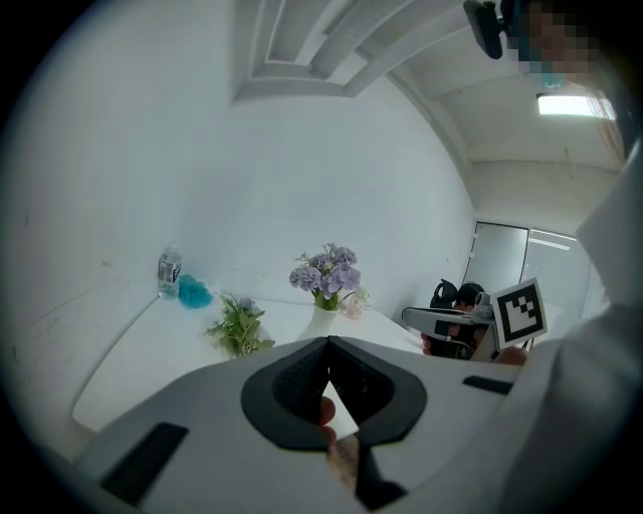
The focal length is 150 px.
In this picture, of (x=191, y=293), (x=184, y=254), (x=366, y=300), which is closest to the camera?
(x=191, y=293)

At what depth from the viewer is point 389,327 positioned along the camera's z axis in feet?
2.635

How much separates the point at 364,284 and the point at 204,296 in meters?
0.852

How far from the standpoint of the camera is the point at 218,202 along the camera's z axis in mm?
517

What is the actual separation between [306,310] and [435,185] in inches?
58.99

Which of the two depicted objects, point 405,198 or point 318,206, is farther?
point 405,198

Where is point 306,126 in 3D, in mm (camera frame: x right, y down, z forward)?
(-79, -635, 588)

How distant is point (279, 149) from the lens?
56.9cm

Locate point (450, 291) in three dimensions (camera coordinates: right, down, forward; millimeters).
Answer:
(967, 248, 943)

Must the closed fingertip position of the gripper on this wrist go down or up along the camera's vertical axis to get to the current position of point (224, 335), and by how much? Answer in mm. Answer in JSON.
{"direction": "down", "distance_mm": 145}

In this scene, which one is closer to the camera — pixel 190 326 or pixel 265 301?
pixel 190 326

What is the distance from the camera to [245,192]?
21.88 inches

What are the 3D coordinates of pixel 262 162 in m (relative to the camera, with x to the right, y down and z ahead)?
(-0.258, -0.413, 0.554)

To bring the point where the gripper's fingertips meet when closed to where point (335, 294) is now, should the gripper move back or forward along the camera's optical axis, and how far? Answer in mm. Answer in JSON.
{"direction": "forward", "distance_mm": 187}

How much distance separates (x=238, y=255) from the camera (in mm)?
599

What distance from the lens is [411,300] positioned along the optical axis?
127.7 centimetres

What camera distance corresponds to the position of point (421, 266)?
1.230m

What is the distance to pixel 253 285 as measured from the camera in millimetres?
654

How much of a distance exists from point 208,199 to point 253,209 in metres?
0.191

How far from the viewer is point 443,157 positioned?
1.130m

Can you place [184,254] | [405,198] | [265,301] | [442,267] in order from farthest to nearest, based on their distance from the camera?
1. [442,267]
2. [405,198]
3. [265,301]
4. [184,254]

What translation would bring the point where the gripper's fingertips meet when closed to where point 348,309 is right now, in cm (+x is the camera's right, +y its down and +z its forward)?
(12.6, 22.1, 68.1)

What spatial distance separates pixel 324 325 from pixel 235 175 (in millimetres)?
641

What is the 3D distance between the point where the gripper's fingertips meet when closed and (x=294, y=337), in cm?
45.3

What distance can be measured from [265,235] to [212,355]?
48.8 cm

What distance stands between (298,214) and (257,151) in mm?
334

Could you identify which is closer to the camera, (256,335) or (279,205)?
(256,335)
